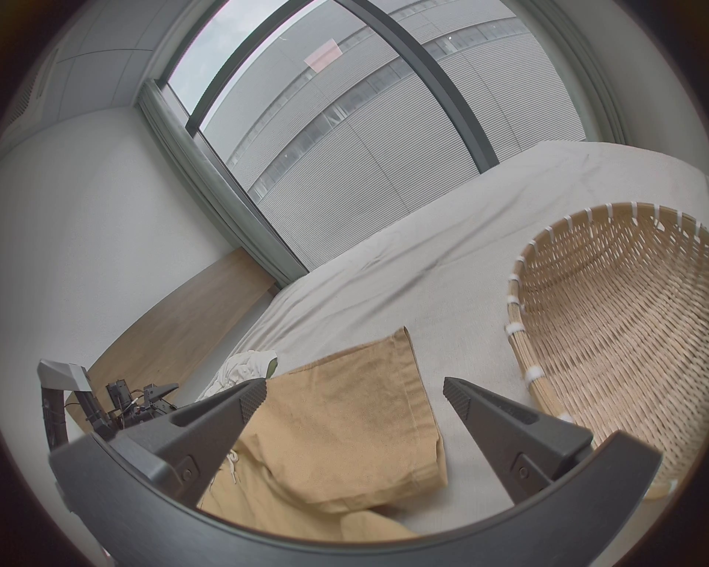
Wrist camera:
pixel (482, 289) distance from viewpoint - 26.1 cm
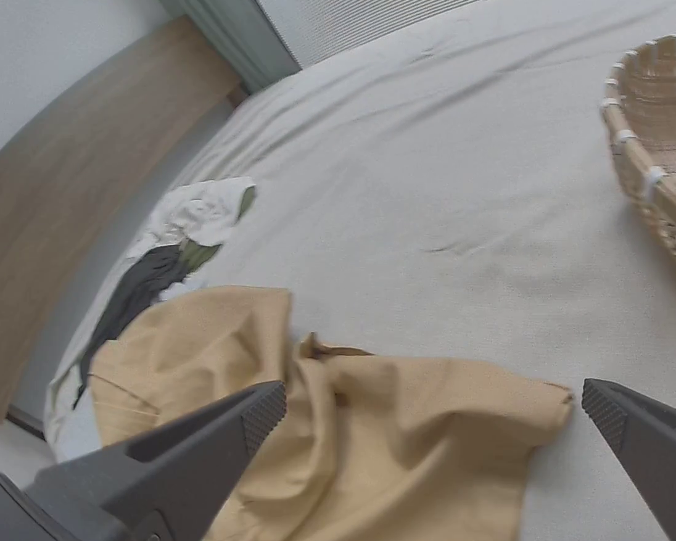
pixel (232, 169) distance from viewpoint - 74.4 cm
